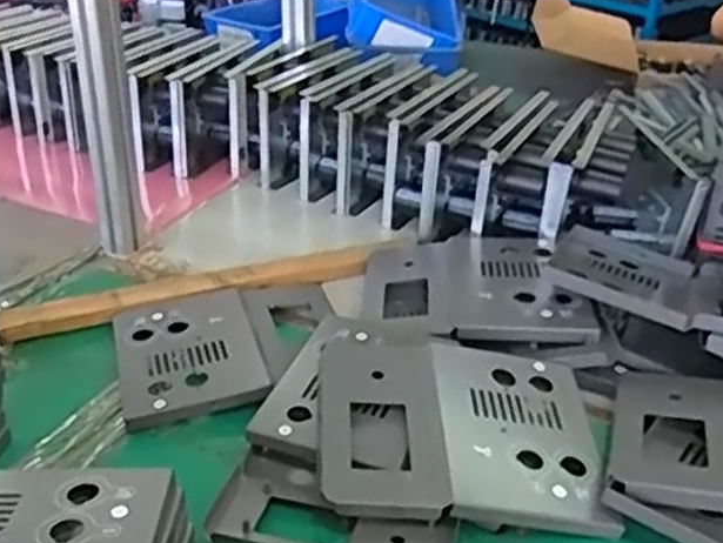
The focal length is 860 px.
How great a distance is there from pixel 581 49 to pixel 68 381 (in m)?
1.080

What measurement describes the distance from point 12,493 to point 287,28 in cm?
91.8

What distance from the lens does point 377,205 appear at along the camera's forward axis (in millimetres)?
1156

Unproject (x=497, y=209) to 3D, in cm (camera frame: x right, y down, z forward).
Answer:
(15.9, -7.3, 102.5)

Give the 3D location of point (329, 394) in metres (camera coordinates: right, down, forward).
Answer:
(-0.028, 0.105, 0.747)

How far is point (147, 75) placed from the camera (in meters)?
1.208

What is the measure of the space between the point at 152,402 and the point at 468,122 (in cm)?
53.1

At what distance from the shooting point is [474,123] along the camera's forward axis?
3.506 feet

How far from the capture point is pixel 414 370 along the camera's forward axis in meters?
0.763

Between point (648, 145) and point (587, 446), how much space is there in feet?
1.521

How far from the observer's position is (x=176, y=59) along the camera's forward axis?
1283 mm

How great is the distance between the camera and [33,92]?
4.304 feet

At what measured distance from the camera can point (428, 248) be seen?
994 mm

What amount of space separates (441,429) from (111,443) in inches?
11.42

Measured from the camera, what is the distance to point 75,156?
1287 mm

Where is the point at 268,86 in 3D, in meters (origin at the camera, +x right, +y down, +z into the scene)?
(-0.126, -0.251, 1.156)

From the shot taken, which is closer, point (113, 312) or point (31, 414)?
point (31, 414)

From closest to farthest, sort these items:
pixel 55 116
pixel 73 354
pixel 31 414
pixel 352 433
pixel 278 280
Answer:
pixel 352 433 → pixel 31 414 → pixel 73 354 → pixel 278 280 → pixel 55 116

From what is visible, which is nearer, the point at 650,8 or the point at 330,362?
the point at 330,362

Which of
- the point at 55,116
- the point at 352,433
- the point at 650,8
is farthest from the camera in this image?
the point at 650,8

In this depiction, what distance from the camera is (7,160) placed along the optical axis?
1.326 meters

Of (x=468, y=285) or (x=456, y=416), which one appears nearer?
(x=456, y=416)

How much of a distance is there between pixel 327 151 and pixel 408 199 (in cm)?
13.6
